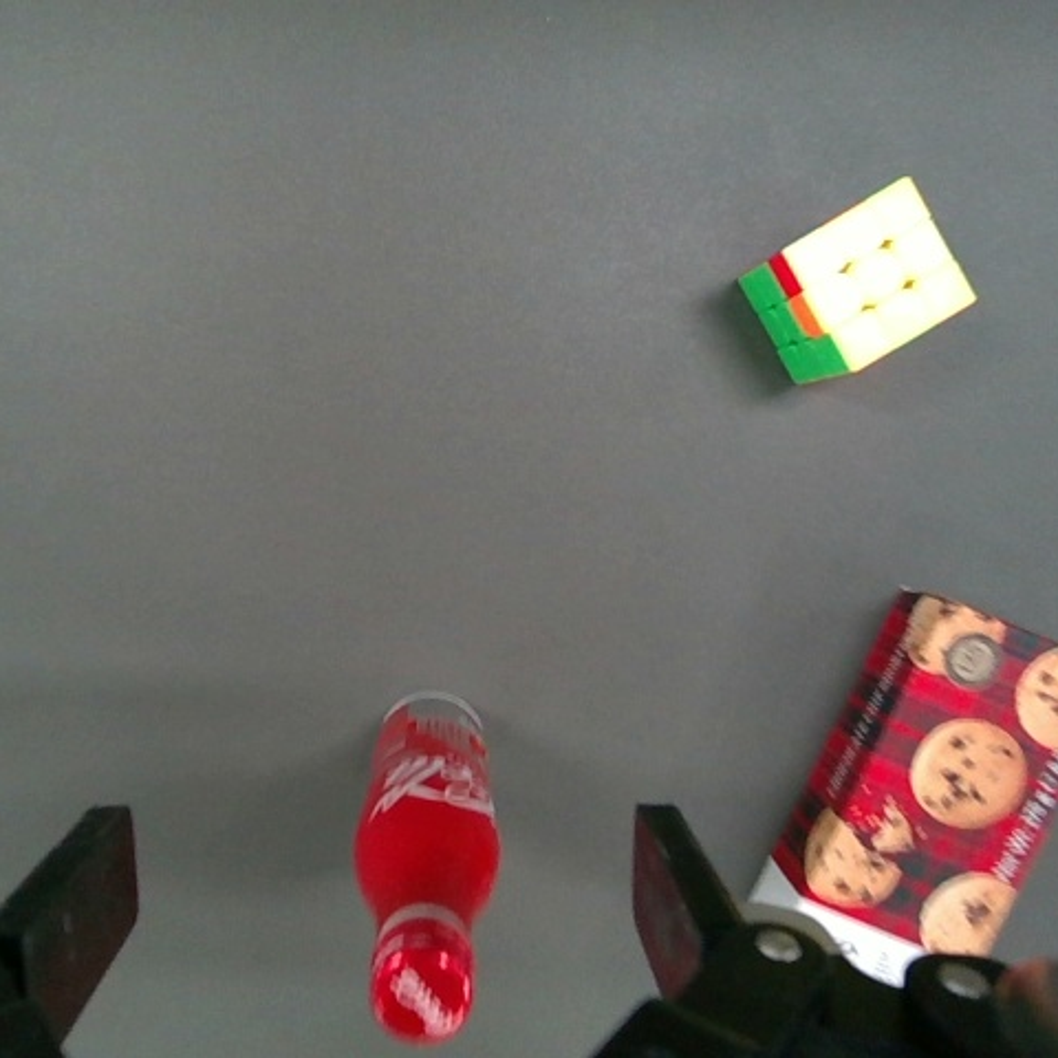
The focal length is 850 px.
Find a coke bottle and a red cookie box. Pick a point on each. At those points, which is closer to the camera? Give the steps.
Coke bottle: at (428, 887), depth ≈ 26.2 cm
Red cookie box: at (948, 783), depth ≈ 36.5 cm
Comparison: 26.2 < 36.5
Answer: coke bottle
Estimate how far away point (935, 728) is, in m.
0.363
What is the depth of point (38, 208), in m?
0.387
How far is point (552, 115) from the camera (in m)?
0.379
